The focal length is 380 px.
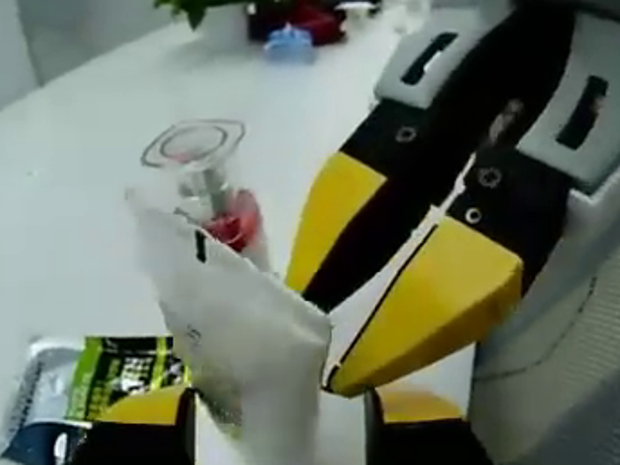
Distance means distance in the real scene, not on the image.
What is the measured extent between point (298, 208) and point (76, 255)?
0.233 meters

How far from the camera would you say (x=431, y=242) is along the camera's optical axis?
7.9 centimetres

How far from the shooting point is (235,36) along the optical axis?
876mm

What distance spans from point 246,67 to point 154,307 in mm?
625

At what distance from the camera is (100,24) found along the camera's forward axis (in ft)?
7.227

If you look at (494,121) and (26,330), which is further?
(26,330)

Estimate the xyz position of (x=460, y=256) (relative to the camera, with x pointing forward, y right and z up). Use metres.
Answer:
(0.074, 0.031, -0.005)

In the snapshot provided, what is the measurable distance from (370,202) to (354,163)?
1.4cm

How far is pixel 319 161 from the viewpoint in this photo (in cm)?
44.5

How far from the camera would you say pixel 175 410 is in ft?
0.287

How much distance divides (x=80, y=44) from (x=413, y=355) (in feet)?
10.587

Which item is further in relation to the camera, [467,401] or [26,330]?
[26,330]

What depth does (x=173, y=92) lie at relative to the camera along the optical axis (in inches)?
26.35

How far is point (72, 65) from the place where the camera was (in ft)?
8.011

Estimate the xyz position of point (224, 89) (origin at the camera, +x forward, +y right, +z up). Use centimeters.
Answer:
(65.8, -15.4, 26.5)

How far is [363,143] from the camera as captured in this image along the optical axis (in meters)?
0.102

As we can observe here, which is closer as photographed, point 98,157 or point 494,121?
point 494,121

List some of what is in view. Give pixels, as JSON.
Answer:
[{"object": "white pouch", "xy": [240, 332]}]
